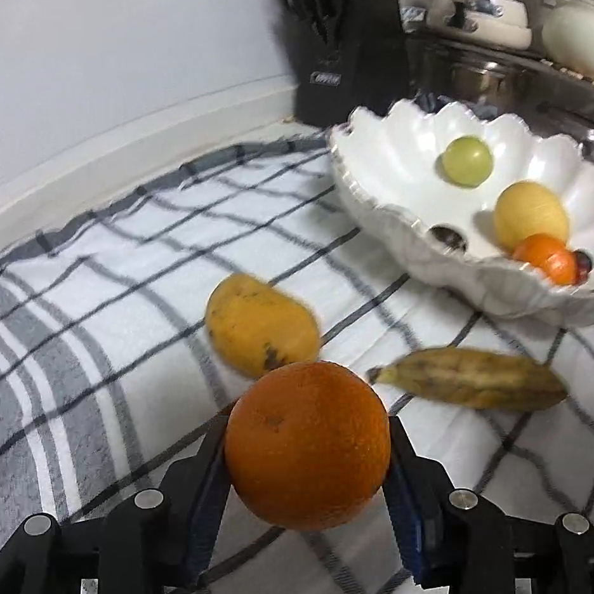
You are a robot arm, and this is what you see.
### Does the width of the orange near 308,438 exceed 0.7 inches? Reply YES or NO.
YES

